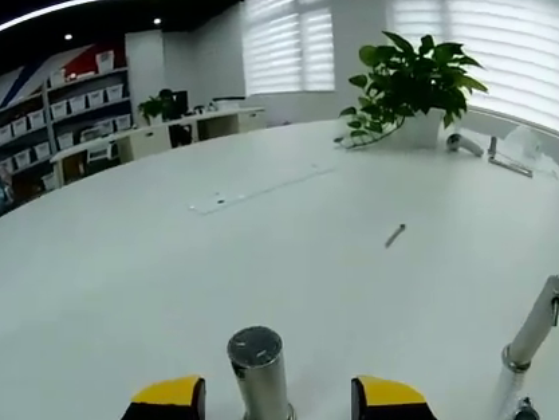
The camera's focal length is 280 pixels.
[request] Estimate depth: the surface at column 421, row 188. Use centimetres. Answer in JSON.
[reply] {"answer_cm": 42.7}
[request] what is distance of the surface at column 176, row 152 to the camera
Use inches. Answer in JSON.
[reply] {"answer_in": 33.1}
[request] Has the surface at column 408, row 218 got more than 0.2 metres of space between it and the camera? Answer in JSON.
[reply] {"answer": true}
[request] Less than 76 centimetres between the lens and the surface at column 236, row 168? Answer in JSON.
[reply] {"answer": true}
